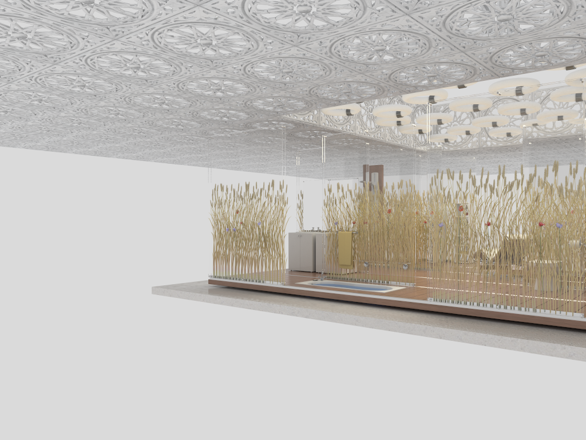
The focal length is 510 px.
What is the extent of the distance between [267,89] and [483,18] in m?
3.07

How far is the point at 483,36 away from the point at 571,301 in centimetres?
301

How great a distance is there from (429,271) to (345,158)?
3.03 m

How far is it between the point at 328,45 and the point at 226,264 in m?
5.00

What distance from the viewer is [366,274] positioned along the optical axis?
28.5 feet

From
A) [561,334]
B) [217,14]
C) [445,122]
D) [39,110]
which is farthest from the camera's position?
[39,110]

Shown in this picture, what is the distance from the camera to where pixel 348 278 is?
8.91m

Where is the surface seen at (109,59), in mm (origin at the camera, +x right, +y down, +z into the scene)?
(-1975, -1724, 5449)

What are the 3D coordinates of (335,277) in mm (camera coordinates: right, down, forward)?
(762, 1028, 9074)

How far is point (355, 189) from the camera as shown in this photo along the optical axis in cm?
881

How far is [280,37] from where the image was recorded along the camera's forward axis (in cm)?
480

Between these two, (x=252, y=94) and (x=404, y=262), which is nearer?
(x=252, y=94)

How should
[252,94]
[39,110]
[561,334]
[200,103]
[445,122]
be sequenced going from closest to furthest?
[561,334]
[445,122]
[252,94]
[200,103]
[39,110]

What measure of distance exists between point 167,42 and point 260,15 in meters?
1.17

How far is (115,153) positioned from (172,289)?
5.73 m

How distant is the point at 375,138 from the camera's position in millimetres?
8552

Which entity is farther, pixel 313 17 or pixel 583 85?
pixel 583 85

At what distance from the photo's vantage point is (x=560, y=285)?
222 inches

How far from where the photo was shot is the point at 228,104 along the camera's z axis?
760cm

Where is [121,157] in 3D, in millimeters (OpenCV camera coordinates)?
(-4747, -1730, 14008)

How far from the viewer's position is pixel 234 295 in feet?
27.2

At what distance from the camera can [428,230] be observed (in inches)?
261
